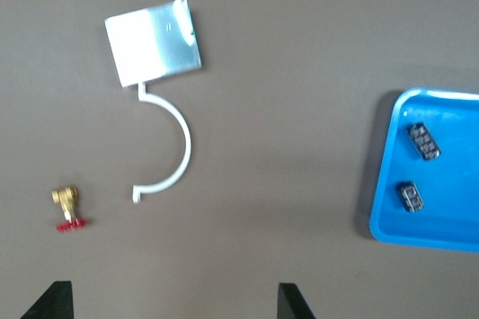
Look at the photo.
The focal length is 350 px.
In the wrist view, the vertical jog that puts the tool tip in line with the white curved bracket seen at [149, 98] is 14.2 centimeters up.
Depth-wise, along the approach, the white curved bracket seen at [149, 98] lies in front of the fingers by 41.2 centimeters.
